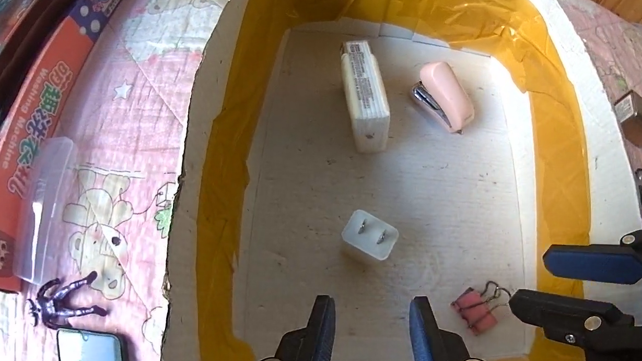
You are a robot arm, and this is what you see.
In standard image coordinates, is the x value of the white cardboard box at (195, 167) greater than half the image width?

no

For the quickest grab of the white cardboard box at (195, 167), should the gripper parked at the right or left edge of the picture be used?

left

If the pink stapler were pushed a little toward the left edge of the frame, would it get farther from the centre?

no

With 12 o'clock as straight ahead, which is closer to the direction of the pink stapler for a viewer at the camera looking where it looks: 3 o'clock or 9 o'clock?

3 o'clock

